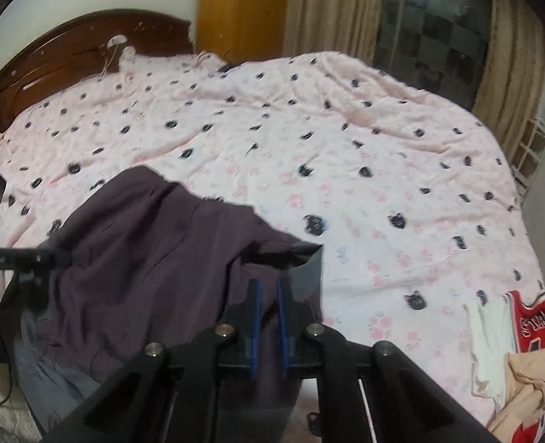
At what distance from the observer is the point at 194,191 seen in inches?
12.74

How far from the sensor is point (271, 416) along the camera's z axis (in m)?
0.10

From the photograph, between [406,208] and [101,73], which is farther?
[101,73]

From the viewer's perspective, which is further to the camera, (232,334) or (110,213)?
(110,213)

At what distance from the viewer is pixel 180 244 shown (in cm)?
17.2

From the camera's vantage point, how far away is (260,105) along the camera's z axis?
2.226 ft

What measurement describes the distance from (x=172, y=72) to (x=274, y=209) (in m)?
0.92

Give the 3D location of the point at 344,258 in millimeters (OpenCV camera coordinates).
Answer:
(82, 42, 248)

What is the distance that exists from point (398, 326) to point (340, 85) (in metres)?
0.71

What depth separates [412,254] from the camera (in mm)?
263

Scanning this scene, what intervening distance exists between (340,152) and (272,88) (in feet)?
1.35

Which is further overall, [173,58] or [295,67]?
[173,58]

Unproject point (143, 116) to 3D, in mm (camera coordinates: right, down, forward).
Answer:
(-389, -321, 557)

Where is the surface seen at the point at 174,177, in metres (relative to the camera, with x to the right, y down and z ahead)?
(-0.158, -0.072, 0.340)

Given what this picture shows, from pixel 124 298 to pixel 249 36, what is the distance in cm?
185.5

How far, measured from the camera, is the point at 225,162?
388mm

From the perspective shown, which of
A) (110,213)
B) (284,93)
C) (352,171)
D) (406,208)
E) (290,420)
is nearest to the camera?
(290,420)

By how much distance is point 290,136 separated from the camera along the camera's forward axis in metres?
0.48

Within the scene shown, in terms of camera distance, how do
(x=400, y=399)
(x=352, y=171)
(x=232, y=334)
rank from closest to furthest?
(x=400, y=399) < (x=232, y=334) < (x=352, y=171)

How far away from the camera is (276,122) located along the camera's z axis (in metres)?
0.55

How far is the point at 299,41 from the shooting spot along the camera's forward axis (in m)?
1.54

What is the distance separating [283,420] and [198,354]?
0.10 meters

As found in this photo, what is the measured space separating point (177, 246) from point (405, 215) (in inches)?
12.54
